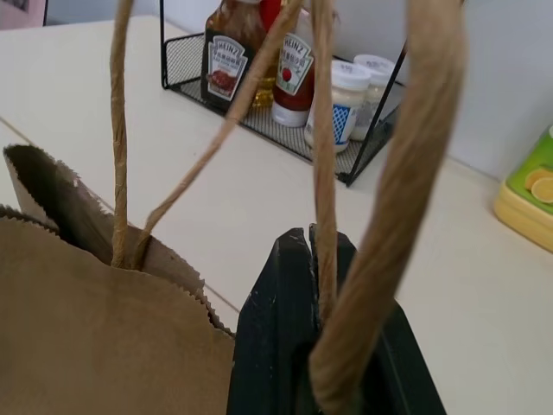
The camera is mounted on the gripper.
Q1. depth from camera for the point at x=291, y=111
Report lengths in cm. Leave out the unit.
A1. 46.1

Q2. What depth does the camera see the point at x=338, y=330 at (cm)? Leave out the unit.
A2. 6.5

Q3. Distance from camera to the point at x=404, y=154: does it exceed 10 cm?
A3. no

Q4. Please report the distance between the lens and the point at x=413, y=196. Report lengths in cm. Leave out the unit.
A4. 6.6

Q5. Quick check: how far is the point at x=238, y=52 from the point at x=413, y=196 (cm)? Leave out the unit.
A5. 40.6

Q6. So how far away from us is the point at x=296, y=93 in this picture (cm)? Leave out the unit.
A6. 44.6

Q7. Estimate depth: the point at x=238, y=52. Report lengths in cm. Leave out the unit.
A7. 42.0

